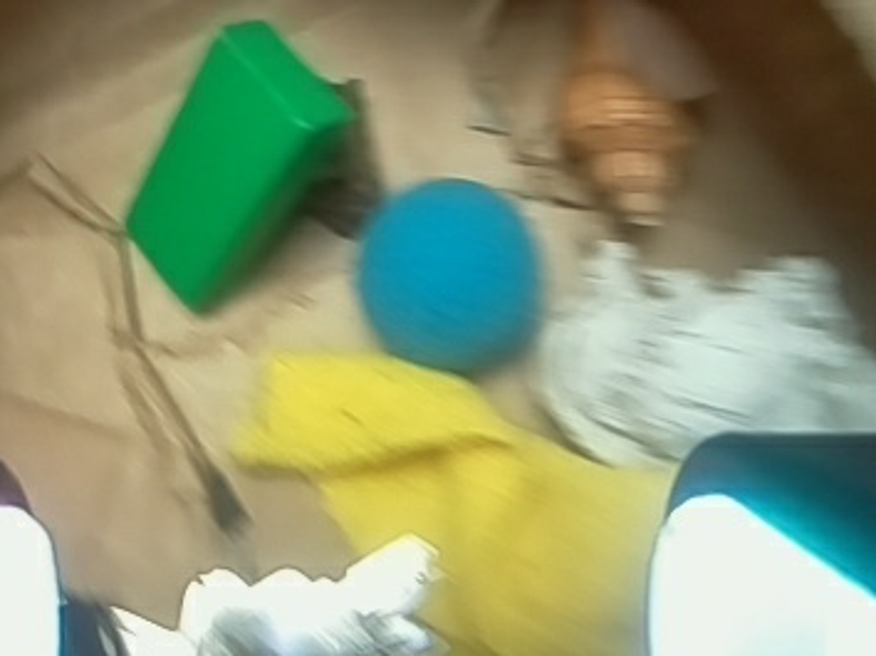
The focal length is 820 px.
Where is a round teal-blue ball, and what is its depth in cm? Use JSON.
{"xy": [449, 271], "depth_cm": 16.9}
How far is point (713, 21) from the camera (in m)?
0.188
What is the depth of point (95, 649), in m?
0.177
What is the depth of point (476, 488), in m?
0.167
